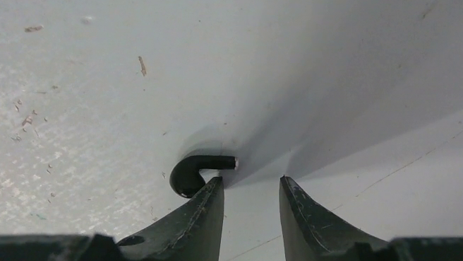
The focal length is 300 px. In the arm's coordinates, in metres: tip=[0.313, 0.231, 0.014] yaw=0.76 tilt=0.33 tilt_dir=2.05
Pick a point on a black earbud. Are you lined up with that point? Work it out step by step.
Black earbud: at (186, 180)
Where the gripper would land: (250, 177)
Error right in the image ≈ -0.031 m
Error up in the image ≈ 0.003 m
Image right, in the arm's axes = (cos(yaw), sin(yaw)) = (cos(0.76), sin(0.76)) = (0.725, 0.689)
Image up, in the arm's axes = (-sin(yaw), cos(yaw)) = (-0.689, 0.725)
Move = error right × image right + error up × image up = -0.031 × (0.725, 0.689) + 0.003 × (-0.689, 0.725) = (-0.025, -0.019) m
New position = tip + move = (0.313, 0.231) + (-0.025, -0.019) = (0.288, 0.212) m
Distance to move = √((-0.025)² + (-0.019)²) = 0.031 m
Lined up (within 0.02 m)? 0.031 ≥ 0.02, so no
